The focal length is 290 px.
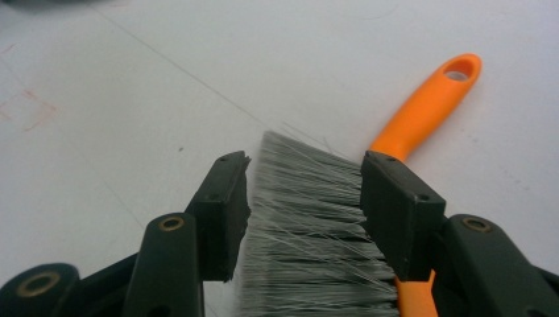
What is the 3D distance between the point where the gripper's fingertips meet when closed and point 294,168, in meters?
0.05

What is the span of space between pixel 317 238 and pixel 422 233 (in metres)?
0.08

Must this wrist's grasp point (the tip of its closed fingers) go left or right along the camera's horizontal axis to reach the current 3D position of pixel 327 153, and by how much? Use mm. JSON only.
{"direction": "right", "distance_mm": 20}

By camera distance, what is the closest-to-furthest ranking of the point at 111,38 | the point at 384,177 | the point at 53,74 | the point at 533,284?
the point at 533,284, the point at 384,177, the point at 53,74, the point at 111,38

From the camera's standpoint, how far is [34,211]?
16.1 cm

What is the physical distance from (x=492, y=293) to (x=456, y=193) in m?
0.12

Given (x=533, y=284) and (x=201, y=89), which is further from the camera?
(x=201, y=89)

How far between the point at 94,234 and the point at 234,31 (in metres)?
0.18

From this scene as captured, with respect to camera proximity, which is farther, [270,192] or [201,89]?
[201,89]

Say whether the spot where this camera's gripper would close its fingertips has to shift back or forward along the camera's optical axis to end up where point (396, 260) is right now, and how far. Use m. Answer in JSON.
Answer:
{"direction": "back", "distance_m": 0.035}

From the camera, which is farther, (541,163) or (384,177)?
(541,163)

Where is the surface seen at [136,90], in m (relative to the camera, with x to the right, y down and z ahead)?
(-0.106, -0.050, 0.212)

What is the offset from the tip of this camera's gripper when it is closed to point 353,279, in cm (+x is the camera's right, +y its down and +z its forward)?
(2.6, 4.9, 1.9)

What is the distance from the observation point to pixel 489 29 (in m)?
0.22

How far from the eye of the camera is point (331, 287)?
130 mm

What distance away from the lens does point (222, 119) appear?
19.0cm

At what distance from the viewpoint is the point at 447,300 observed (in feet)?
0.21

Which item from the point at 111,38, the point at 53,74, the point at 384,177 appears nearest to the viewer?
the point at 384,177

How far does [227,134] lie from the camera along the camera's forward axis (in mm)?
183

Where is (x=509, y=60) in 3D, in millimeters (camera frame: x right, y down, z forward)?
(164, -70, 203)

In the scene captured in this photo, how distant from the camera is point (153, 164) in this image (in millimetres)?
174

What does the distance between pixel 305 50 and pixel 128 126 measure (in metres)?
0.14

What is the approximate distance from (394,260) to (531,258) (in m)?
0.10

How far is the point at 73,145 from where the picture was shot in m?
0.19

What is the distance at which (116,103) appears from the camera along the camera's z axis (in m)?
0.20

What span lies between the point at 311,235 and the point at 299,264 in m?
0.01

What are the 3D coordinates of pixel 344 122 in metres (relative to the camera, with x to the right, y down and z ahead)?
(0.042, -0.023, 0.182)
